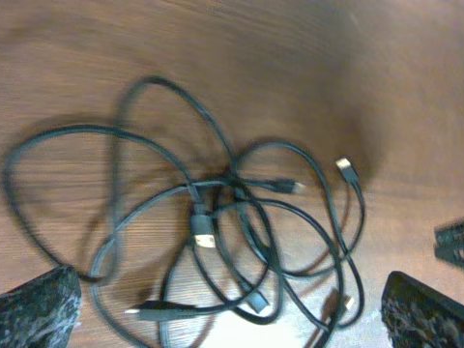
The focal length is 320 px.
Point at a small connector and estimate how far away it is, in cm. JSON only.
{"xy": [156, 310], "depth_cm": 23.9}
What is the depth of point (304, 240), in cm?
33.4
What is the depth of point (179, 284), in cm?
26.9
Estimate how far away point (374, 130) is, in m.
0.389
